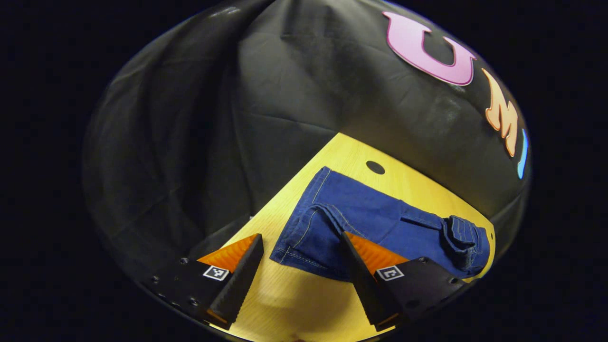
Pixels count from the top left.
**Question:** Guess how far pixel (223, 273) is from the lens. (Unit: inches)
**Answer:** 2.4

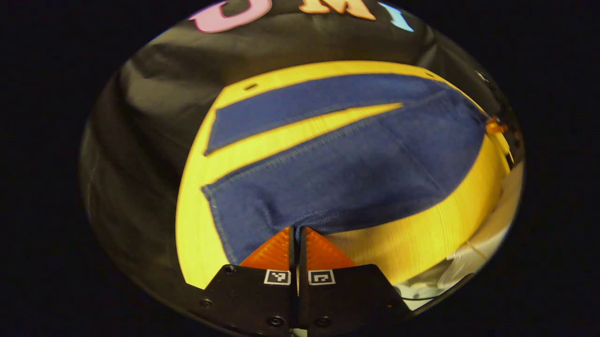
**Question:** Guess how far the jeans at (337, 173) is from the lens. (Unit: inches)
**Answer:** 7.5

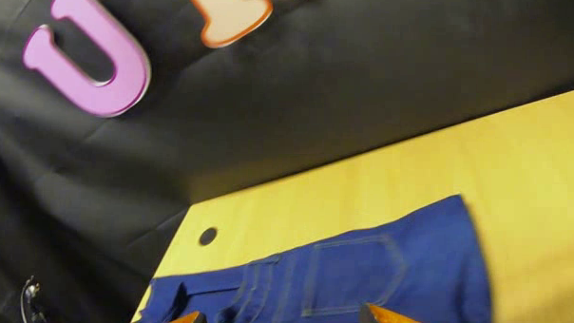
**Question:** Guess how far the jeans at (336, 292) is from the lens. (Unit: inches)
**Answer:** 13.8

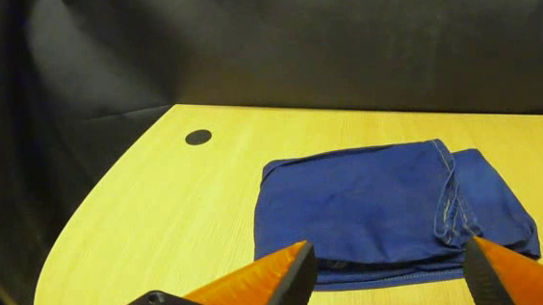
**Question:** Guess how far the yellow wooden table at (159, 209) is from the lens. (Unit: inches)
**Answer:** 17.3

